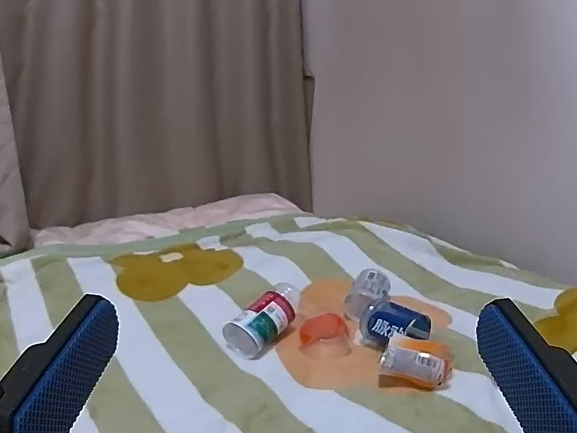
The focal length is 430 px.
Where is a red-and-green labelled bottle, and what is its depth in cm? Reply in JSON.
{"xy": [263, 319], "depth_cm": 58.0}
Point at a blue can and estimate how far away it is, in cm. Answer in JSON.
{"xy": [395, 325], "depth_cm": 54.3}
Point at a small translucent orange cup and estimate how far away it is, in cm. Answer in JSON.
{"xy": [323, 328], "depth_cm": 60.7}
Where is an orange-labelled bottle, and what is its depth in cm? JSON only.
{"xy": [416, 361], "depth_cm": 46.8}
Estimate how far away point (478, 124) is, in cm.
92.9
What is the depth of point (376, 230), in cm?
88.3
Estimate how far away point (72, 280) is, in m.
0.704
